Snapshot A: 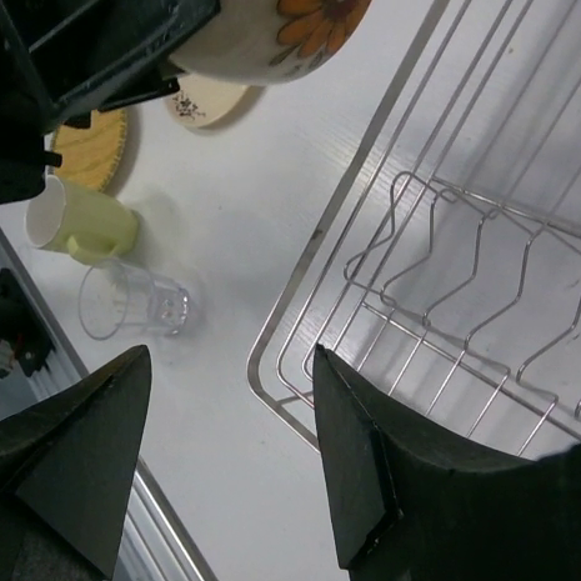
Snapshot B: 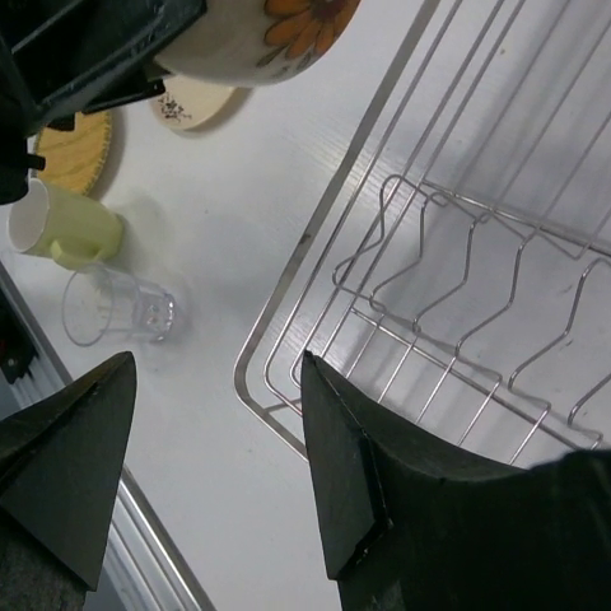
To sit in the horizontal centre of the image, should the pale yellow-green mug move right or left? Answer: Right
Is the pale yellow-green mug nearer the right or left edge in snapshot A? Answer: Left
